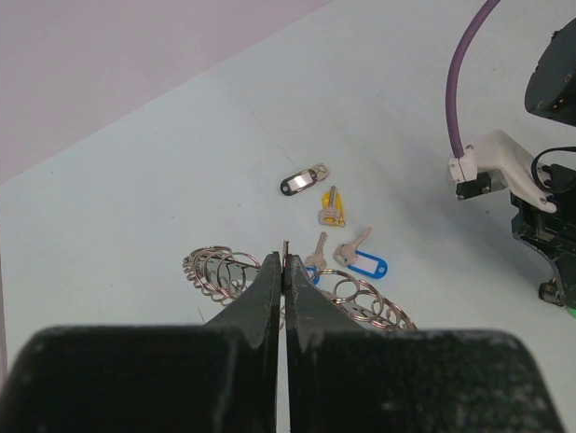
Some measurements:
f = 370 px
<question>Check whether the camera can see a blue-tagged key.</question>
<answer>Yes</answer>
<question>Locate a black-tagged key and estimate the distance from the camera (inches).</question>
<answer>(303,180), 18.0 inches</answer>
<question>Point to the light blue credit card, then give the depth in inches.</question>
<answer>There isn't a light blue credit card in this view.</answer>
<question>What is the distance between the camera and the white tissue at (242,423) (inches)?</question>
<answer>I can't tell, because I don't see any white tissue.</answer>
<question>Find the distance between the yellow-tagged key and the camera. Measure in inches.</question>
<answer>About 17.0 inches</answer>
